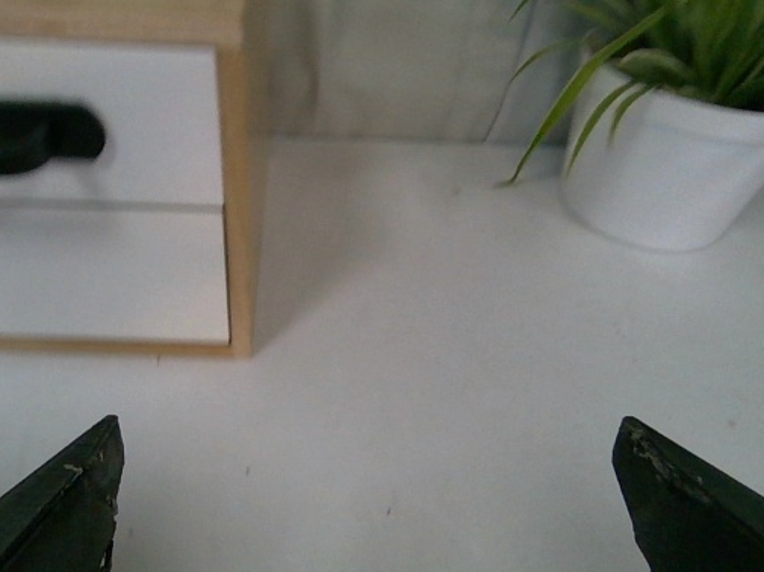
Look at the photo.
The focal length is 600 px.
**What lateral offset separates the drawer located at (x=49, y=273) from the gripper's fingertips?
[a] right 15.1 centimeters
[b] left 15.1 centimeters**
b

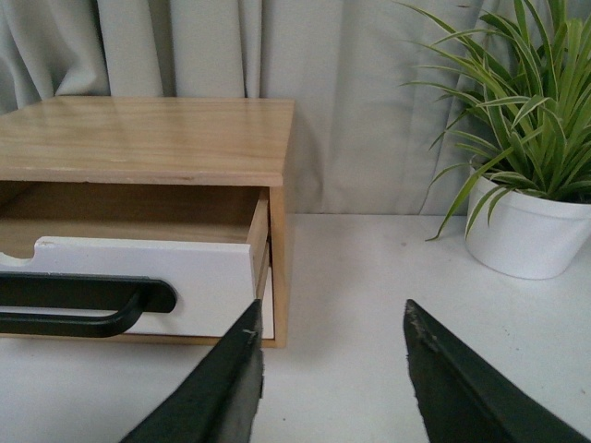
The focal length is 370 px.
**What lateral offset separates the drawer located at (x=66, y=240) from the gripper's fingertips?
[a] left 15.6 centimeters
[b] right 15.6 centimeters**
a

